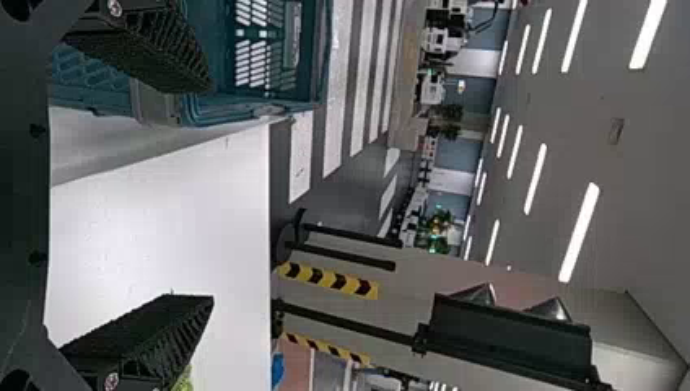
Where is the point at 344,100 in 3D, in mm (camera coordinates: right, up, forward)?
(-10, 974, 3672)

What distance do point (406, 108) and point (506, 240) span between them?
3.487 m

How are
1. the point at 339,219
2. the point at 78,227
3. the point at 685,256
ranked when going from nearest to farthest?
1. the point at 78,227
2. the point at 685,256
3. the point at 339,219

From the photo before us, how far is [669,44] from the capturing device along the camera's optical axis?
287.1 cm

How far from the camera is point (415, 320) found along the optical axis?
257.8 cm

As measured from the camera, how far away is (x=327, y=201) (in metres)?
3.770

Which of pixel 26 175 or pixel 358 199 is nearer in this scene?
pixel 26 175

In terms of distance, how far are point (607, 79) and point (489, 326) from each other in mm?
3662

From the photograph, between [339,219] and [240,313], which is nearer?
[240,313]

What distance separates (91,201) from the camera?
371mm

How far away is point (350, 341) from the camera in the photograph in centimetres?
278.1

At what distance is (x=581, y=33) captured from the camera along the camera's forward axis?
5052 mm

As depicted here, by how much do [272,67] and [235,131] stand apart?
4.40 inches

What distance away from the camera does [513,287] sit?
9.093 feet

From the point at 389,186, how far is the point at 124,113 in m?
7.901

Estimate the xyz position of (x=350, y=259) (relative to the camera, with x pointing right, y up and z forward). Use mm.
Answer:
(40, -479, 2567)

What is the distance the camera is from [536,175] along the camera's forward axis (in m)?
5.983

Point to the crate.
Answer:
(236,106)
